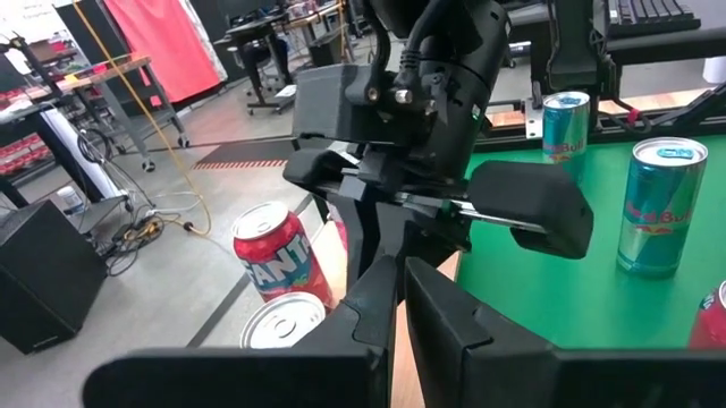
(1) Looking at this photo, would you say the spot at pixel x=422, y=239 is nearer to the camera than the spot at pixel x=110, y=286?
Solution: Yes.
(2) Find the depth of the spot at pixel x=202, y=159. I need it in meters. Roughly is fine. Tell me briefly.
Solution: Approximately 3.6 metres.
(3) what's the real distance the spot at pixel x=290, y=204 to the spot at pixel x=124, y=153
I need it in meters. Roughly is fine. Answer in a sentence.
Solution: They're about 2.9 metres apart.
